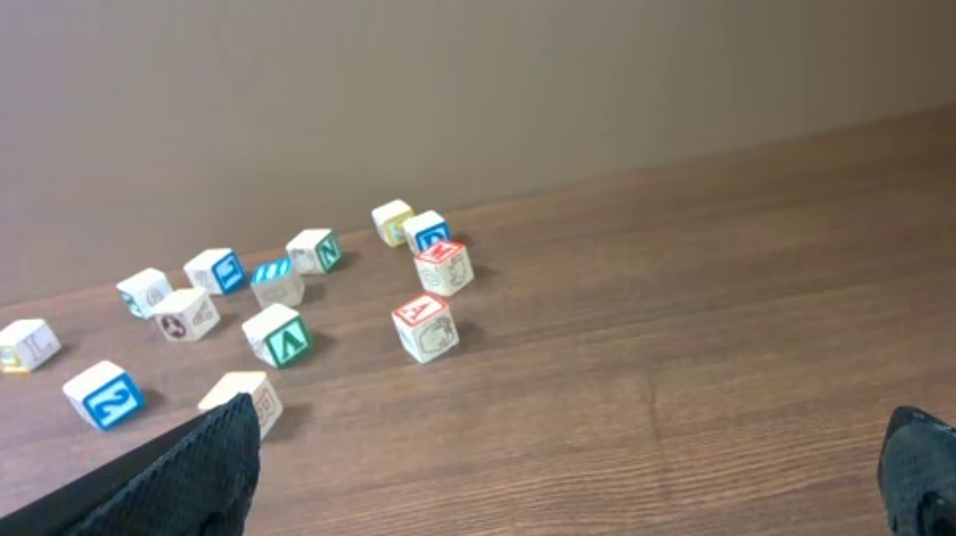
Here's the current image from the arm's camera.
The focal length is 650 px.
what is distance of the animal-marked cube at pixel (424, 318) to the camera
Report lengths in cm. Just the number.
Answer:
42.1
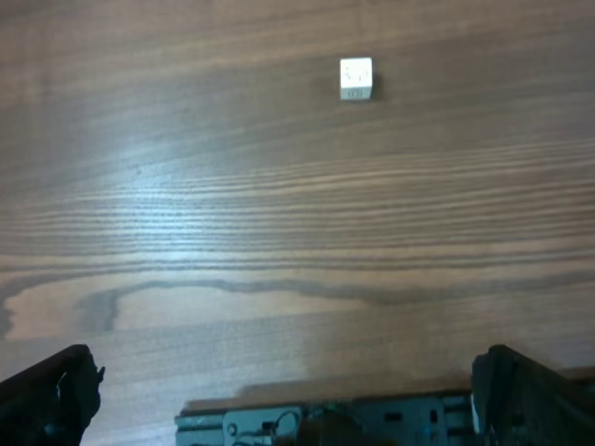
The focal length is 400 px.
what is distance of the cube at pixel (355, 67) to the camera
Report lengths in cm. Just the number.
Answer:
38.1
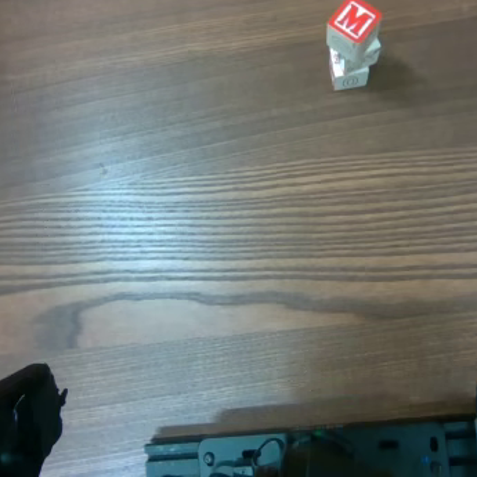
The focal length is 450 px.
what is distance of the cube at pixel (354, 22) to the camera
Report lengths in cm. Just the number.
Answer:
33.1
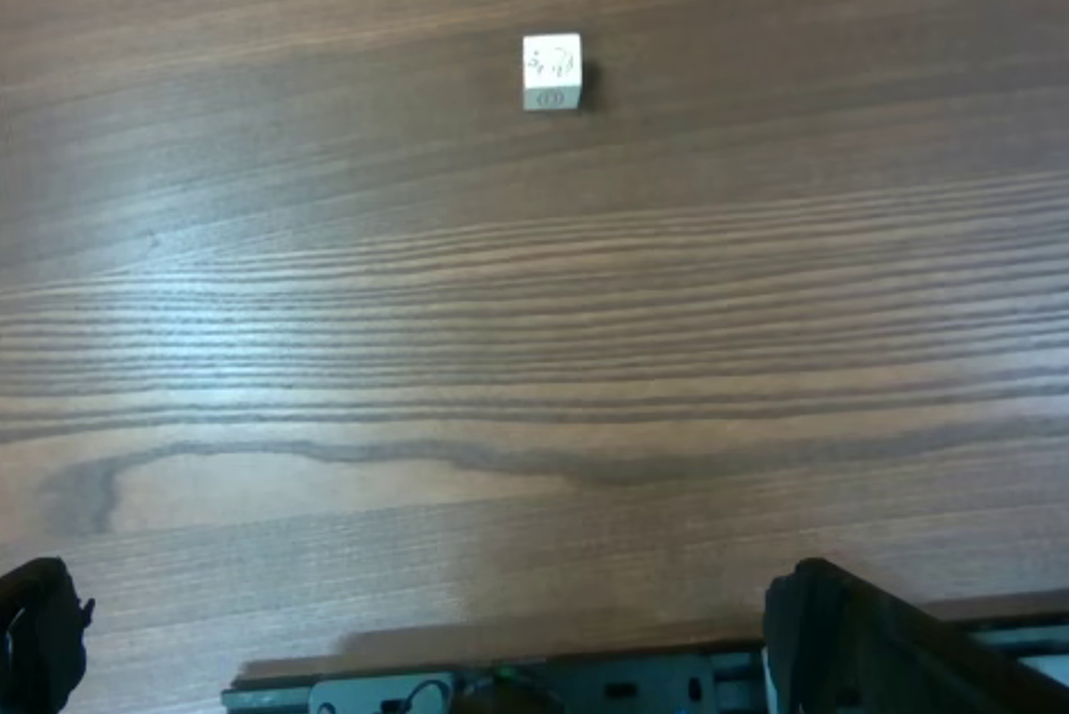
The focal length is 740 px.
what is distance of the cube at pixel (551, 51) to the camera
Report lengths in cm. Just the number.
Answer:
38.6
